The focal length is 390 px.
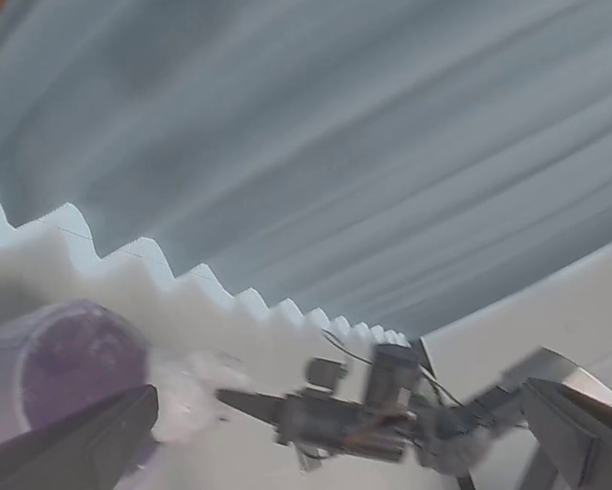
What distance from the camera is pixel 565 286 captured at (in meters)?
1.91

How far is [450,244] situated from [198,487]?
0.94 meters

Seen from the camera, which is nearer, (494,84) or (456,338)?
(494,84)

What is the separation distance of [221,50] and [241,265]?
2.170 feet

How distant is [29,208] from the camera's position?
0.58 metres

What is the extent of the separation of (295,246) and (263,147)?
39.1cm

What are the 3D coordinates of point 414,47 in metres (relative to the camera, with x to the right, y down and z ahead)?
(0.148, -0.269, 0.481)

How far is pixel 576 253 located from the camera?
170.9cm

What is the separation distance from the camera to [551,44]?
0.54m

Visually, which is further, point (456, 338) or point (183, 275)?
point (456, 338)

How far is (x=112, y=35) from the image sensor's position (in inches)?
16.46

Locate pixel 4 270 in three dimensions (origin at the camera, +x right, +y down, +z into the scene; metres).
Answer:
(-0.533, 0.058, 0.602)

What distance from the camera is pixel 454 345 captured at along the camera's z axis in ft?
7.19

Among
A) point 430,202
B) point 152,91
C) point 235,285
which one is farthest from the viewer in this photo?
point 235,285

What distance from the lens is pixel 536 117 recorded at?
2.232 feet

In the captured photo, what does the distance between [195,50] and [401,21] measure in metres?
0.28

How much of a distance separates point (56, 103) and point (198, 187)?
10.40 inches

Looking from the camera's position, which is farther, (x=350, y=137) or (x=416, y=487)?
(x=416, y=487)

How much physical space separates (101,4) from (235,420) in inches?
36.90

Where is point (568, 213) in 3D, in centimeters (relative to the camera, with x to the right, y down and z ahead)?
(91.0, -9.1, 118.7)

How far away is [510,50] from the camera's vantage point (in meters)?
0.56

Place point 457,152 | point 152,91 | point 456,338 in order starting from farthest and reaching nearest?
point 456,338, point 457,152, point 152,91

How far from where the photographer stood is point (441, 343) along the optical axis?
2236 mm
